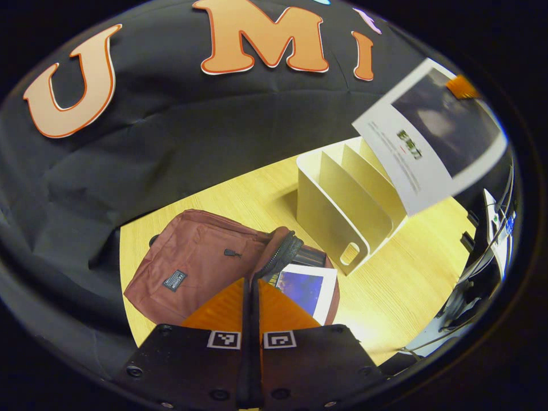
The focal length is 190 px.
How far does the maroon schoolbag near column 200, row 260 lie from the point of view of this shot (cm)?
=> 32.7 centimetres
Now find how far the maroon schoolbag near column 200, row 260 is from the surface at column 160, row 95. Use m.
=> 0.405 metres
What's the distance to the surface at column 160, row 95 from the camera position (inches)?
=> 10.1 inches
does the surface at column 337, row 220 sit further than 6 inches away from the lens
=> Yes
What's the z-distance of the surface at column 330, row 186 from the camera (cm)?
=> 45.5 centimetres
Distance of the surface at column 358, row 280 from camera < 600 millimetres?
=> Yes
